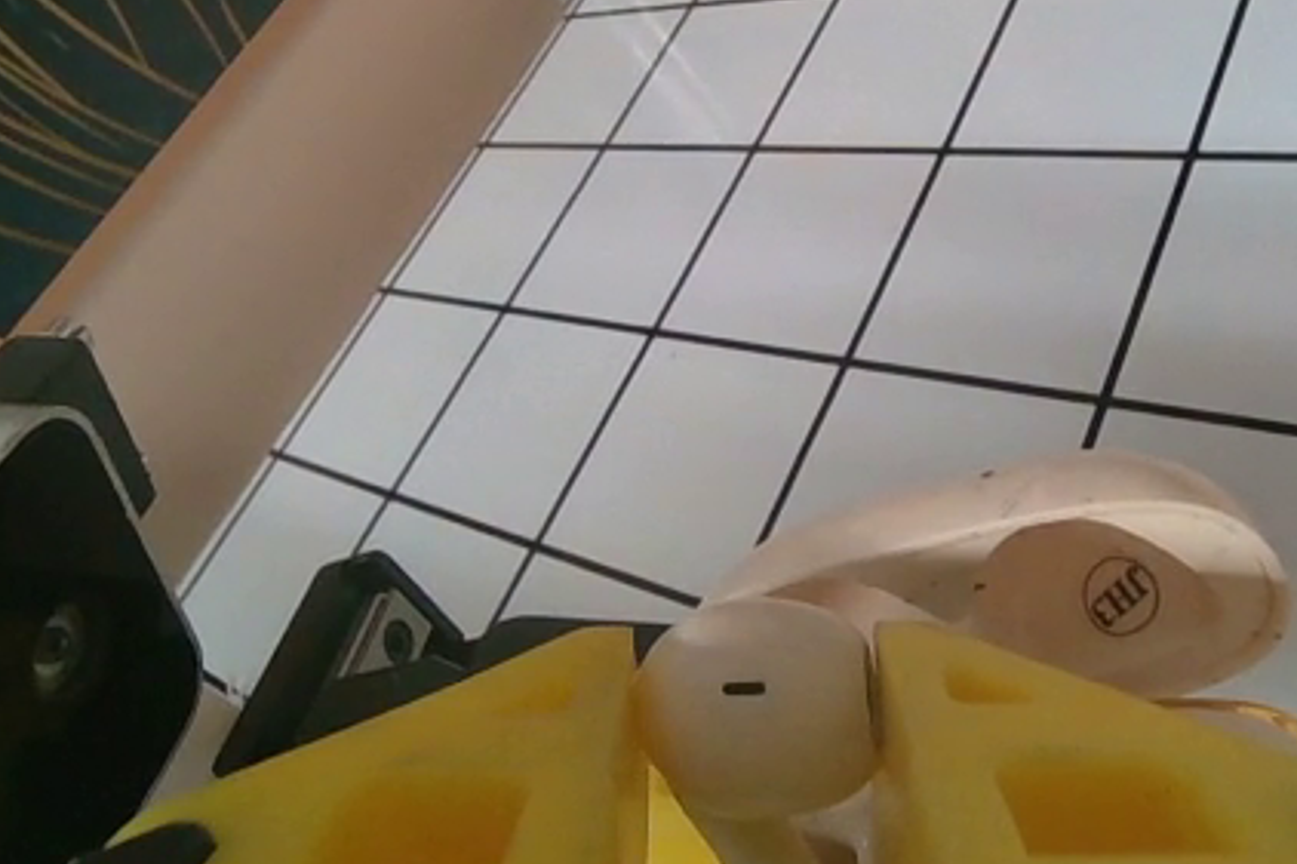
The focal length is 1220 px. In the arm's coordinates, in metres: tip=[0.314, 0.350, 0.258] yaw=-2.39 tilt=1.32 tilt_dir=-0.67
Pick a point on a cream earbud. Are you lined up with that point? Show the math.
Cream earbud: at (754, 693)
Spot straight below the gripper: (757, 700)
Gap right in the picture ≈ 0.002 m
Gap up in the picture ≈ -0.002 m
Picture right, in the arm's axes = (cos(yaw), sin(yaw)) = (cos(-2.39), sin(-2.39)) = (-0.731, -0.683)
Picture up, in the arm's axes = (-sin(yaw), cos(yaw)) = (0.683, -0.731)
Move = gap right × picture right + gap up × picture up = 0.002 × (-0.731, -0.683) + (-0.002) × (0.683, -0.731) = (-0.003, 0.000) m
Goal = tip + move = (0.314, 0.350) + (-0.003, 0.000) = (0.311, 0.350) m
Distance to move = √((-0.003)² + 0.000²) = 0.003 m
Lined up (within 0.02 m)? 0.003 < 0.02, so yes
